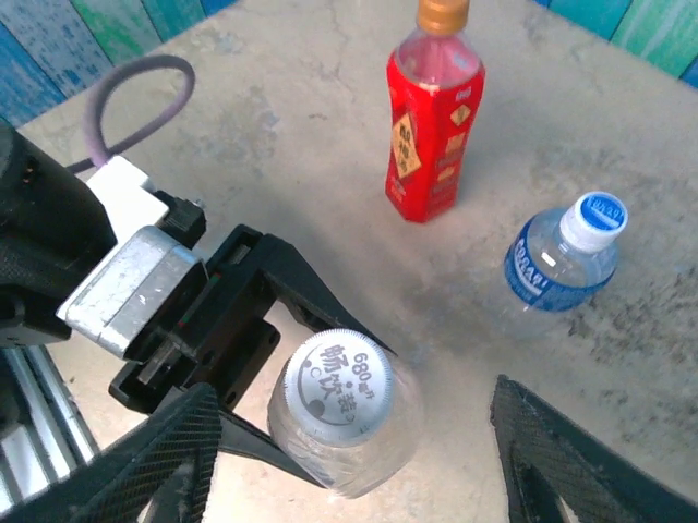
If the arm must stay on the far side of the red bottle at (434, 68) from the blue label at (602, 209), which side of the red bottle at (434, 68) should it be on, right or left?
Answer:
left
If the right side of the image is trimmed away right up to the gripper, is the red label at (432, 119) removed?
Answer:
yes
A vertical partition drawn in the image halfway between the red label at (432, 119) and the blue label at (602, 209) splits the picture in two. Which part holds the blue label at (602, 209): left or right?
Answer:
right
